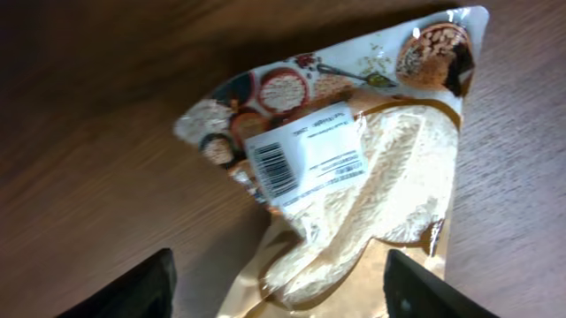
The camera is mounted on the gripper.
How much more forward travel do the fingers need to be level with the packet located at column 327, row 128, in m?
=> 0.041 metres forward.
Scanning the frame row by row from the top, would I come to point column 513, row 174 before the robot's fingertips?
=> Yes.
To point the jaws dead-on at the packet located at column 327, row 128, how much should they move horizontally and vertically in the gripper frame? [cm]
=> It's 1.9 centimetres to the right and 3.3 centimetres up.
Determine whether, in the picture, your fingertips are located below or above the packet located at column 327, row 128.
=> In the picture, the fingertips are below the packet located at column 327, row 128.
